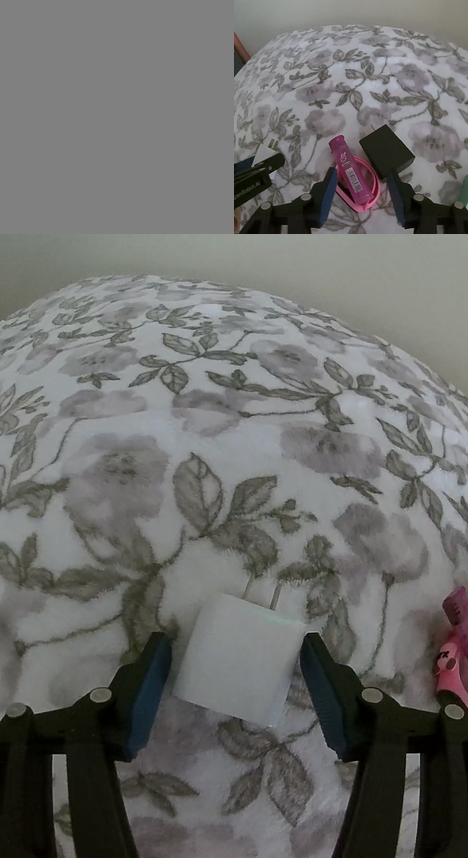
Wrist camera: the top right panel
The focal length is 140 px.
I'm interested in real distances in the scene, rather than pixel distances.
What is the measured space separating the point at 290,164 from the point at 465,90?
30.6 cm

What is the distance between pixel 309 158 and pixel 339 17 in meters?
0.471

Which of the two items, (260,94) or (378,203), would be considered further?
(260,94)

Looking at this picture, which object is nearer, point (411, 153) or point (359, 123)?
point (411, 153)

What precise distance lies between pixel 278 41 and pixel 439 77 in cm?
62.9

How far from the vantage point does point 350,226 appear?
0.124 metres

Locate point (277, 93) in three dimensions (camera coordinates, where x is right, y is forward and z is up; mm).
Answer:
(-157, 270, 54)

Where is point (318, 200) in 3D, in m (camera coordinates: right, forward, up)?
(-0.021, 0.073, -0.050)

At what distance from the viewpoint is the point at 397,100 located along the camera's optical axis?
7.74 inches

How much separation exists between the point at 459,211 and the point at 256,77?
526 mm

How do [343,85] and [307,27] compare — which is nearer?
[343,85]

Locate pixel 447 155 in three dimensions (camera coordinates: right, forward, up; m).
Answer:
(0.121, 0.140, -0.045)

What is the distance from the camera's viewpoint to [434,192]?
122mm

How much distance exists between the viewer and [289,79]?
296mm

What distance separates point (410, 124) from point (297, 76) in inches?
10.08

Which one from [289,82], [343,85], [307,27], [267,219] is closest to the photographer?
[267,219]

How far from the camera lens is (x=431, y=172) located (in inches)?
5.33

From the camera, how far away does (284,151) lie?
197mm

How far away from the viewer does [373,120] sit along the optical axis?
189 mm

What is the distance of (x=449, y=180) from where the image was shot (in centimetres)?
12.4

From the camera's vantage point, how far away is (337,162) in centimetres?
14.7

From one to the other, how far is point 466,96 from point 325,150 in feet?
0.785

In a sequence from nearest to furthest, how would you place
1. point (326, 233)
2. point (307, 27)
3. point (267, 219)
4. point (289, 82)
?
1. point (267, 219)
2. point (326, 233)
3. point (289, 82)
4. point (307, 27)
